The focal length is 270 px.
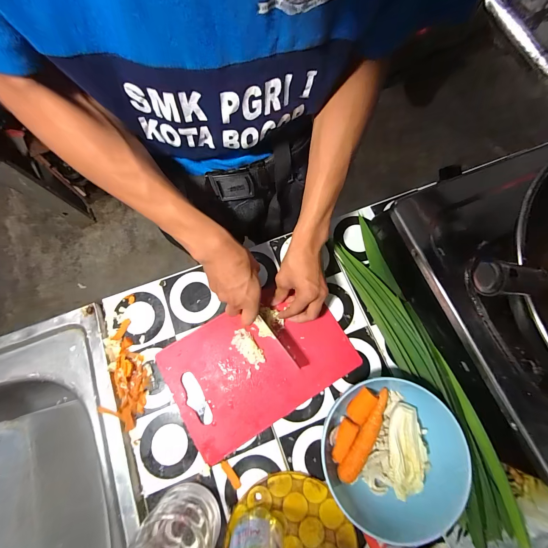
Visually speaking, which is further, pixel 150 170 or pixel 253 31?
pixel 150 170

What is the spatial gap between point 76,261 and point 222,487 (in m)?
1.312

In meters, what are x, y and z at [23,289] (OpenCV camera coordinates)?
(-1.143, 0.069, 1.227)

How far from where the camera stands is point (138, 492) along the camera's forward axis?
0.366m

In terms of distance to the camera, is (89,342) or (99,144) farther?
(89,342)

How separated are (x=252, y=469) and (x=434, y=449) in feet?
0.814

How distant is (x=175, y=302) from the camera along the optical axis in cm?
45.2

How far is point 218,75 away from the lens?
233mm

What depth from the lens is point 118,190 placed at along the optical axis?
280 millimetres

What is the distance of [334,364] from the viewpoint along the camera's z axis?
421 millimetres

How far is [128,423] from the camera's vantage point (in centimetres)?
38.6

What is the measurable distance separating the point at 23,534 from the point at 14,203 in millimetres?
1551

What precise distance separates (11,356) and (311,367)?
0.460m

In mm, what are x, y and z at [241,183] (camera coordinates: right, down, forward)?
(-46, -127, 375)

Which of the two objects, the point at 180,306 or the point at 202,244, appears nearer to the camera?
the point at 202,244

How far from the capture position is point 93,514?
0.410 m

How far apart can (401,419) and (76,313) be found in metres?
0.506

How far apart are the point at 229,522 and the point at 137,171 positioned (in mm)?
451

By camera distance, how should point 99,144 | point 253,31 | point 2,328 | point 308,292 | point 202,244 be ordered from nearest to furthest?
point 253,31 < point 99,144 < point 202,244 < point 308,292 < point 2,328

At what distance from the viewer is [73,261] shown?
128.7cm

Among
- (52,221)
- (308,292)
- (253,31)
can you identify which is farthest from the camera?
(52,221)

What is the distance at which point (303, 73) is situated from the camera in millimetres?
264

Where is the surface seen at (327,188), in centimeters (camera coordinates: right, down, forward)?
(6.9, -11.1, 34.6)
